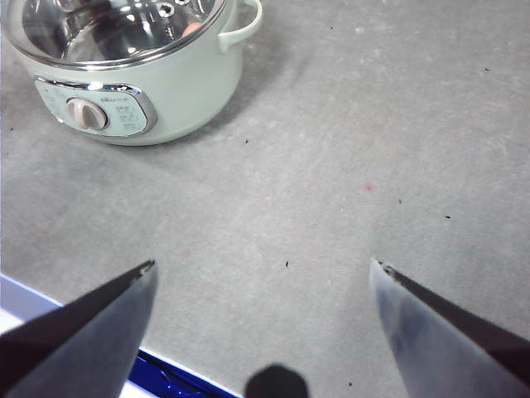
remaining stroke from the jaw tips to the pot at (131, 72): 254 mm
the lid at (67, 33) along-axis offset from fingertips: 365 mm
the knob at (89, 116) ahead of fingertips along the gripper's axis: 268 mm
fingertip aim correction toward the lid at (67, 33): left by 234 mm, then up by 92 mm
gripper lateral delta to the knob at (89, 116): left by 179 mm
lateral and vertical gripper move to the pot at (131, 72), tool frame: left by 128 mm, then up by 55 mm
